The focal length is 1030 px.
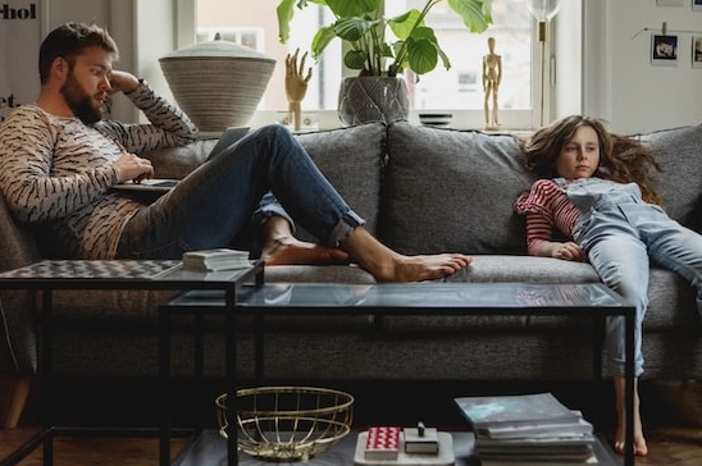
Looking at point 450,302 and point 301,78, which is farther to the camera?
point 301,78

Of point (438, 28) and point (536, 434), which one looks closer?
point (536, 434)

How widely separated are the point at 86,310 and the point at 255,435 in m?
0.71

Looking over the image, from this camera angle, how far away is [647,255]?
2.66m

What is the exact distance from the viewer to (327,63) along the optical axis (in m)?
4.06

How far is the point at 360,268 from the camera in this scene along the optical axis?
260 centimetres

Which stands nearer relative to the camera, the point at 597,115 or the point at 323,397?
the point at 323,397

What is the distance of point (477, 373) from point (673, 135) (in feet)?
3.62

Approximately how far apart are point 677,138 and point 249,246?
1.33 meters

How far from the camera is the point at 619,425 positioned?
2.36 metres

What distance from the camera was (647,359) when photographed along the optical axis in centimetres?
253

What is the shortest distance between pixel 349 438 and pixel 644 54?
2.23 m

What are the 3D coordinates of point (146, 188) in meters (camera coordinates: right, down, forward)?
(-0.56, -0.12, 2.80)

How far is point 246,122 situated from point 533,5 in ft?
3.66

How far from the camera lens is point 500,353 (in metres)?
2.50

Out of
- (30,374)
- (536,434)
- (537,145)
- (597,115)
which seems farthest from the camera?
(597,115)

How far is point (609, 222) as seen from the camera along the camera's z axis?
2754 millimetres

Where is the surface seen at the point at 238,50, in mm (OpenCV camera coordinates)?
(-390, -636, 3578)

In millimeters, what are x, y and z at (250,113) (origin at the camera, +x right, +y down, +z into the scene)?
(-361, -430, 3688)

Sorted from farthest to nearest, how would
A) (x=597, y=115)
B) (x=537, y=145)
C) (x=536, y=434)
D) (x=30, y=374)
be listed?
(x=597, y=115), (x=537, y=145), (x=30, y=374), (x=536, y=434)

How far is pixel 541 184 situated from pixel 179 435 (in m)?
1.33

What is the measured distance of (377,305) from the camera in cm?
179

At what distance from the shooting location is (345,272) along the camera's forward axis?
258 centimetres
